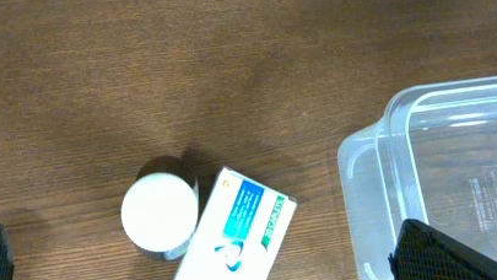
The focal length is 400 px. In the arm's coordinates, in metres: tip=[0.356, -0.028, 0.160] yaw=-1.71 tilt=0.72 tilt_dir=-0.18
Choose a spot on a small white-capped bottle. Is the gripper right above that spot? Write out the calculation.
Small white-capped bottle: at (160, 211)
Where the gripper would land: (196, 230)
Gap right in the image ≈ -0.014 m
Gap up in the image ≈ 0.007 m
Image right, in the arm's axes = (cos(yaw), sin(yaw)) = (cos(-1.71), sin(-1.71)) = (-0.139, -0.990)
Image up, in the arm's axes = (-sin(yaw), cos(yaw)) = (0.990, -0.139)
Move = gap right × image right + gap up × image up = -0.014 × (-0.139, -0.990) + 0.007 × (0.990, -0.139) = (0.009, 0.013) m
Target = tip + move = (0.356, -0.028) + (0.009, 0.013) = (0.365, -0.015) m
Length of the move = √(0.009² + 0.013²) = 0.016 m
Lined up (within 0.02 m)? 0.016 < 0.02, so yes
